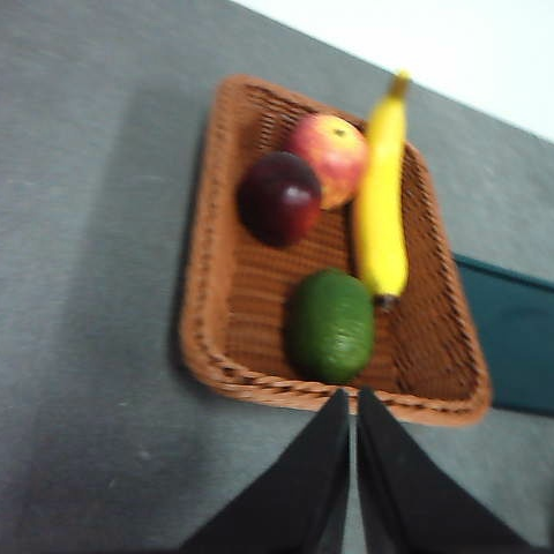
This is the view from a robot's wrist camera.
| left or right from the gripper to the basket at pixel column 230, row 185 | Left |
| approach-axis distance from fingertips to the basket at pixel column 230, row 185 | 266 mm |
